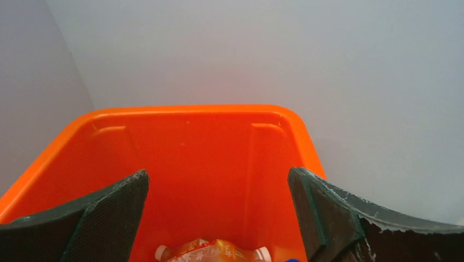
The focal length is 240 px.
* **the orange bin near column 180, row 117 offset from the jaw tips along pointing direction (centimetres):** 14.6
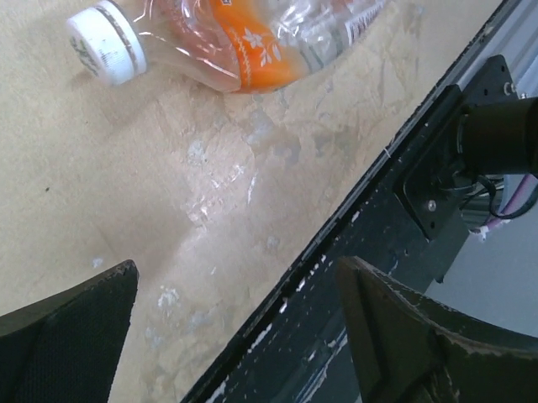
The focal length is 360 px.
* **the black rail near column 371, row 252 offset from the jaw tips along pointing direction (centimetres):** 8.4
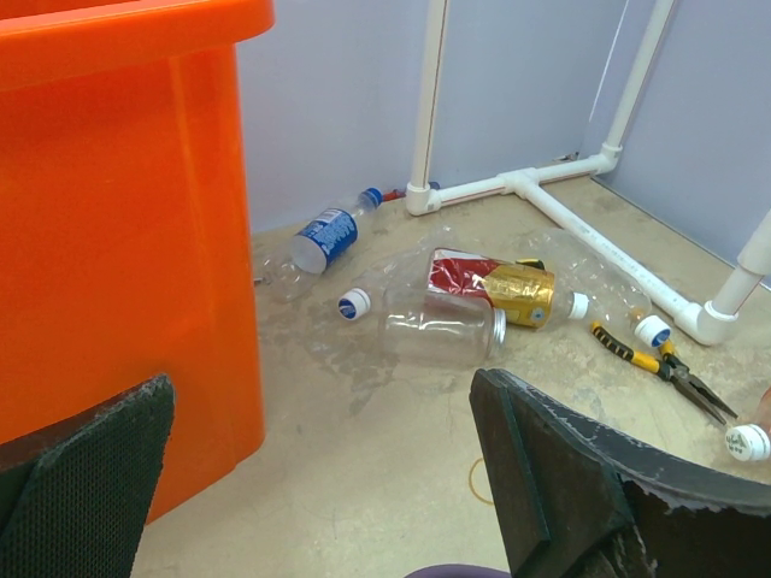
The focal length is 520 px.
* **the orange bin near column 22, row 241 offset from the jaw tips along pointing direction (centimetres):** 9.2
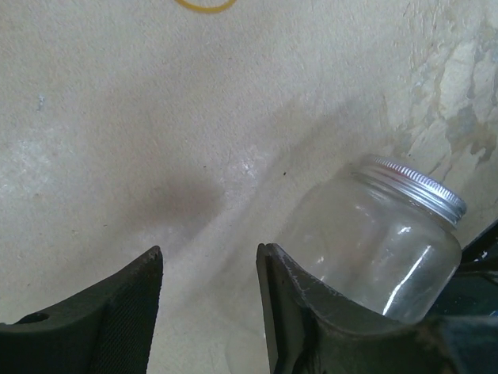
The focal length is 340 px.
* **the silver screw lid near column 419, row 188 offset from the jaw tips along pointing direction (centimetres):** 5.1
